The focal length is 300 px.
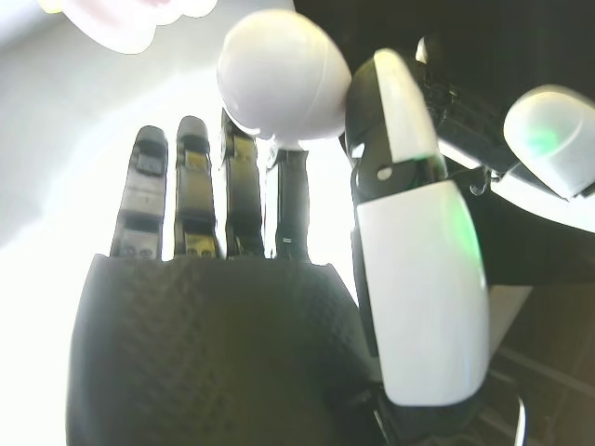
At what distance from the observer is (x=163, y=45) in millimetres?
270

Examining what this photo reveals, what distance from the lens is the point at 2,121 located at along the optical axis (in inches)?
9.13

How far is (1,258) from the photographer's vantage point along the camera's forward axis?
258mm

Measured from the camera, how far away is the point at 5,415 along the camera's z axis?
1.025 ft
